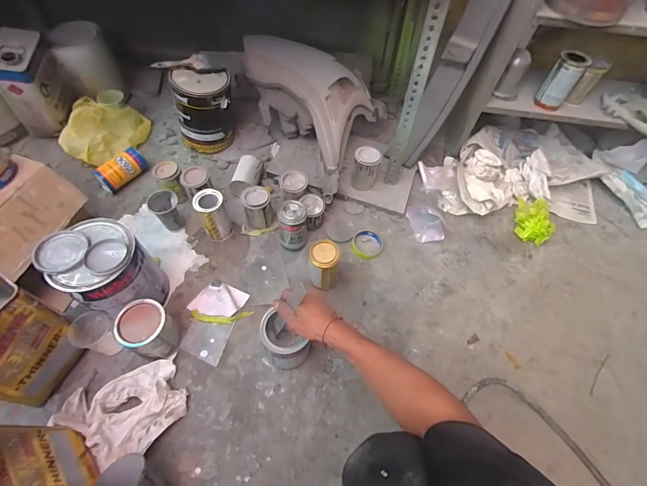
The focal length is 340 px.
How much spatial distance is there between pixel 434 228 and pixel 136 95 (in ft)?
3.756

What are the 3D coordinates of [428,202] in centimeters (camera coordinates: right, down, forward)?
(32.0, -12.3, 104.3)

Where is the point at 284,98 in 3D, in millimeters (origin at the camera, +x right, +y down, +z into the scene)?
(-115, -424, 1007)

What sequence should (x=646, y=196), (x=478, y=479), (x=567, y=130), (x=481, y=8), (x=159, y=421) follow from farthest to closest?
(x=567, y=130) > (x=646, y=196) > (x=481, y=8) > (x=159, y=421) > (x=478, y=479)

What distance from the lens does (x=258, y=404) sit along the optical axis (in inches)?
28.43

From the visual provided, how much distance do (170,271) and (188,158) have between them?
412 mm

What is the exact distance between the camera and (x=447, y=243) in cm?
97.6

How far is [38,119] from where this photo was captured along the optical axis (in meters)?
1.127

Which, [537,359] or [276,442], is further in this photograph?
[537,359]

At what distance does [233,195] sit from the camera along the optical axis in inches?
40.33

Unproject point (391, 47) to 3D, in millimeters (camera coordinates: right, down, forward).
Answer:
(235, -671, 1181)

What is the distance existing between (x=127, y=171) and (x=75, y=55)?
17.00 inches

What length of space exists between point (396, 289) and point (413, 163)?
41.4 cm

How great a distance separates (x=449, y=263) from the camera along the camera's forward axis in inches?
37.03

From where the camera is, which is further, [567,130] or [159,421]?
[567,130]

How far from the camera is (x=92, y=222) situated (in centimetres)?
71.1

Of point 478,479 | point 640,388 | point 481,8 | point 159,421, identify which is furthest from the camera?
point 481,8

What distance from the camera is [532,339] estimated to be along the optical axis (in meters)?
0.828

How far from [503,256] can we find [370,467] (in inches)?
30.91

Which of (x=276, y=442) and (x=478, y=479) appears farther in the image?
(x=276, y=442)

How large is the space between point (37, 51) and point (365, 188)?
1.013 meters

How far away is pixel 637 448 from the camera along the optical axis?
702mm

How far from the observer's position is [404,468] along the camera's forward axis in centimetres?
33.0
